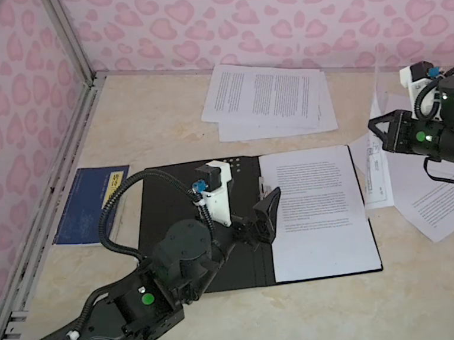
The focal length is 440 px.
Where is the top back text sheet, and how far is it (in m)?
(234, 95), 1.180 m
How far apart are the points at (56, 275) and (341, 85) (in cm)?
80.1
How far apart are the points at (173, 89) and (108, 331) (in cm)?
76.0
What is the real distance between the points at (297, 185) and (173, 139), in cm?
33.1
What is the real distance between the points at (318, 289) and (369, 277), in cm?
10.3
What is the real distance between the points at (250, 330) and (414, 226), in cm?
39.3
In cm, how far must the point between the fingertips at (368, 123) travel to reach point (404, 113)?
11.2
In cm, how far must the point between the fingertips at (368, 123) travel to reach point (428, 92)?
14.3
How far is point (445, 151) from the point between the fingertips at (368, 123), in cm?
16.9
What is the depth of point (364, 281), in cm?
86.6
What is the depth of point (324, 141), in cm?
108.6
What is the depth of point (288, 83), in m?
1.20
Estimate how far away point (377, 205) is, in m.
0.74
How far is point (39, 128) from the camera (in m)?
1.05
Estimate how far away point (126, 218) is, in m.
0.96
